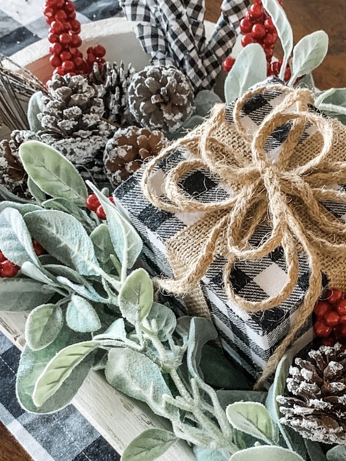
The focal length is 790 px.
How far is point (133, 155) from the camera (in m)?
0.483
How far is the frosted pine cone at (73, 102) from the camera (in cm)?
50.6
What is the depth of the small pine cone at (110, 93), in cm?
53.4
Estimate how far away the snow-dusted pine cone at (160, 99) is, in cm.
50.8
